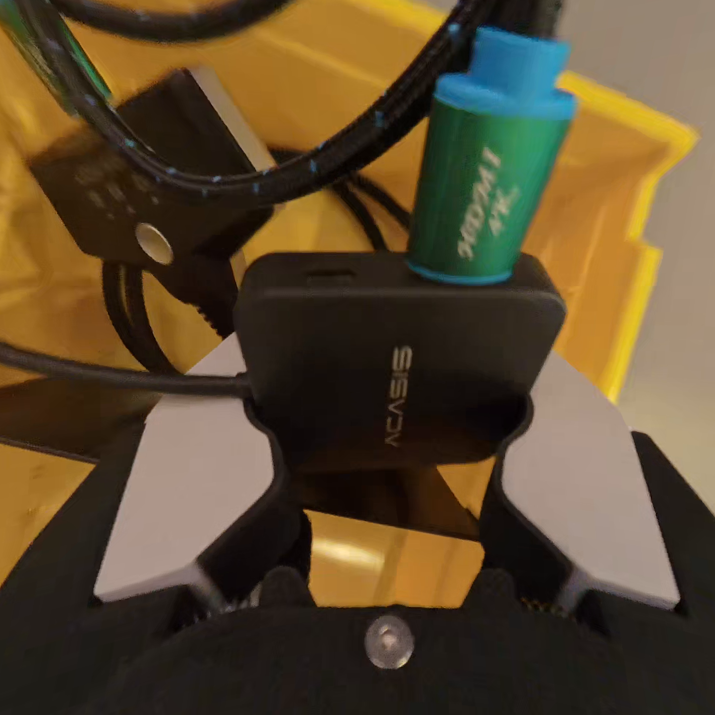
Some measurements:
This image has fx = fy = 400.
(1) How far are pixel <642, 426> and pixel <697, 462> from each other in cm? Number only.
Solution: 4.5
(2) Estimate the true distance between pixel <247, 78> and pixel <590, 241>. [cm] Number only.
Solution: 13.5
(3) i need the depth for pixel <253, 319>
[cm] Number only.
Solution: 7.6
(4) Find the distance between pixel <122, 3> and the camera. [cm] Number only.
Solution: 13.3
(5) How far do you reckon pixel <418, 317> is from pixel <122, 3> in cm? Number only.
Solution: 14.5
